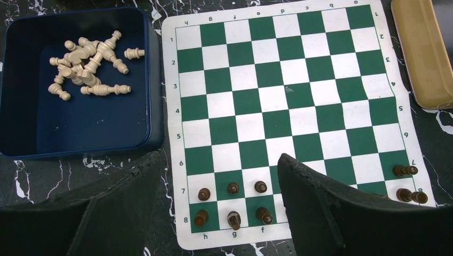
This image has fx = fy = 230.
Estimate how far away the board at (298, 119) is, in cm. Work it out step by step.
Physical size ≈ 33.4 cm
Opposite edges: (168, 135), (409, 106)
Size in the image = √((409 - 168)² + (135 - 106)²) = 243 px
Distance from the camera = focal length · physical size / size in the image = 230 · 33.4 / 243 = 31.6 cm
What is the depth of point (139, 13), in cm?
29.8
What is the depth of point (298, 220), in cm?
10.8
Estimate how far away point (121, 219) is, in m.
0.091
